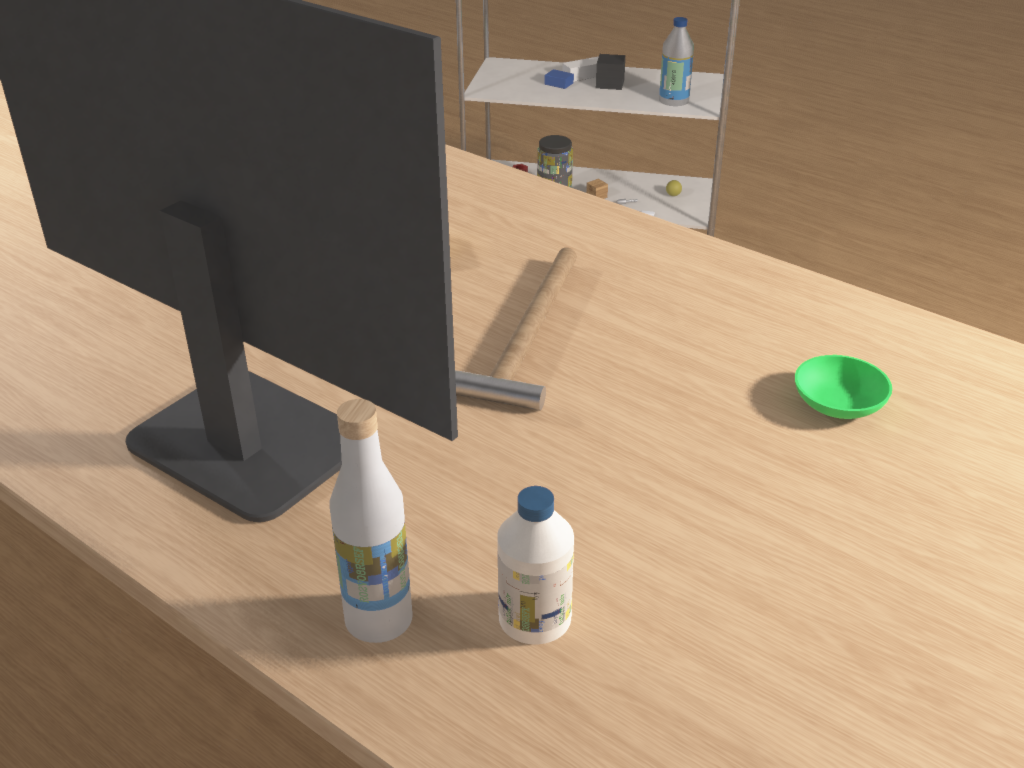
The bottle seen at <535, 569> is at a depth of 0.95 meters.
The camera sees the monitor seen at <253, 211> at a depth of 1.02 meters.
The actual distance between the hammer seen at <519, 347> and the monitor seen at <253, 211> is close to 0.41 meters.
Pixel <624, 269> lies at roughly 1.51 meters from the camera.
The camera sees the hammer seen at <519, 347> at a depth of 1.33 meters.
